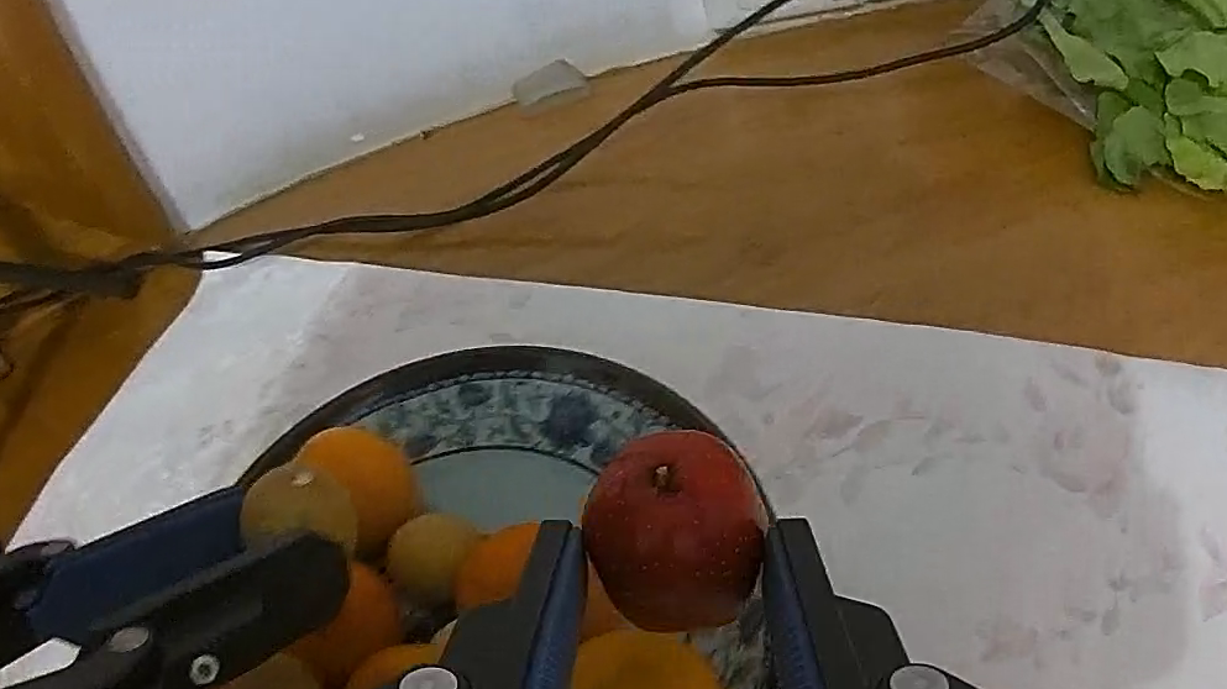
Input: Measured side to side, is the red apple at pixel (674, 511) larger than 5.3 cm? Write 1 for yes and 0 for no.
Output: 0
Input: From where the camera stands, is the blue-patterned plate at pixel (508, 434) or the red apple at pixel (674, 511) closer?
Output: the red apple
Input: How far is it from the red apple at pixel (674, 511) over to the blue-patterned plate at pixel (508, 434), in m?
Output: 0.12 m
